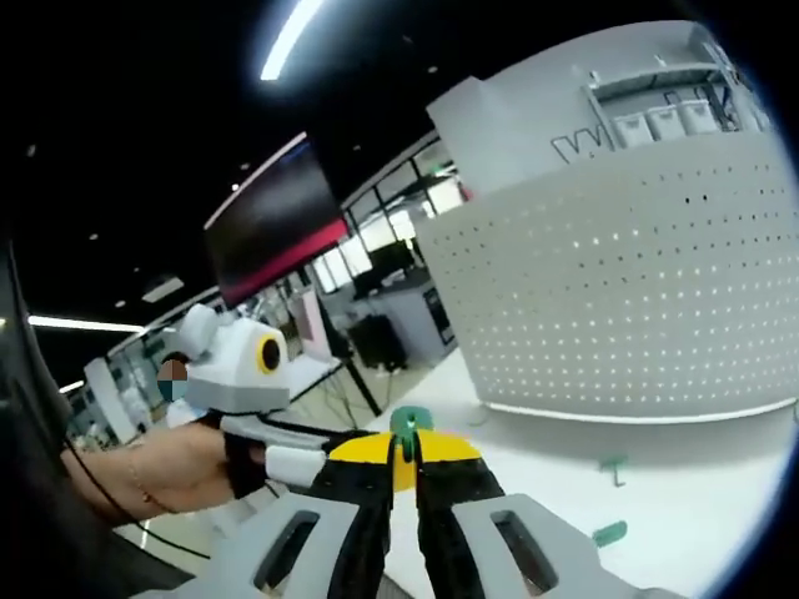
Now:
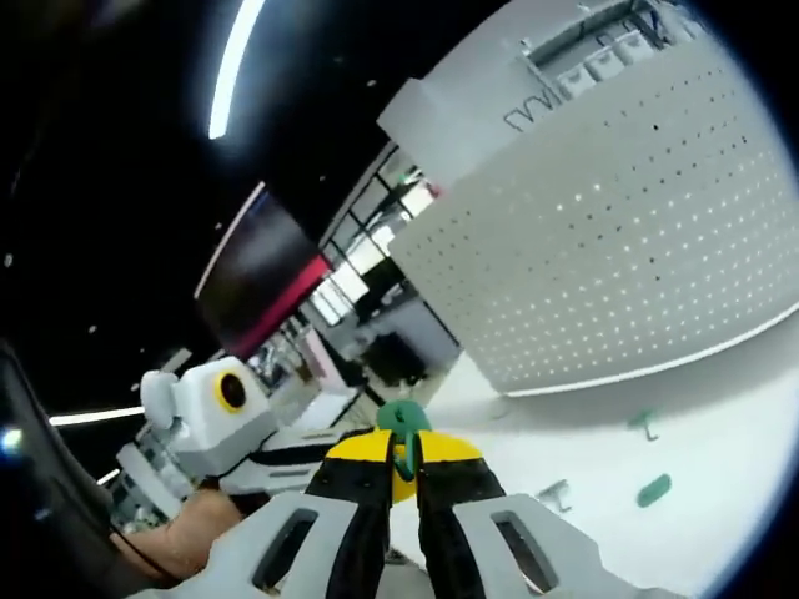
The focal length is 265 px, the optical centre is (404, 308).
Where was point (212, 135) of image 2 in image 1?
[264, 77]
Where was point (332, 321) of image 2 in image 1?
[328, 288]
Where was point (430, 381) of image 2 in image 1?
[409, 372]
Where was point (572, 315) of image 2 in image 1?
[575, 345]
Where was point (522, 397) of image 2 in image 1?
[502, 411]
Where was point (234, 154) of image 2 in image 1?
[279, 101]
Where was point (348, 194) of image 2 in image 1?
[379, 170]
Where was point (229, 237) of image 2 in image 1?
[254, 178]
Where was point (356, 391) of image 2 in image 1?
[339, 362]
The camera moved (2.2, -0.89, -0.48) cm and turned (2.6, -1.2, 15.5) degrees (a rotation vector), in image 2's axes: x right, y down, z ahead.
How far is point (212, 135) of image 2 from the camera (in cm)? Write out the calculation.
In image 1: (264, 77)
Lens distortion: too large to triangulate
Estimated depth ≈ 112.3 cm
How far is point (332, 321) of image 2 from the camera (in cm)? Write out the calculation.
In image 1: (328, 288)
Lens distortion: small
Corrected for the turn = (328, 288) rotated by (-2.6, 1.2, -15.5) degrees = (333, 320)
Shift in x = 333 - 332 = 1 px, too small to triangulate
Estimated depth ≈ 541.7 cm
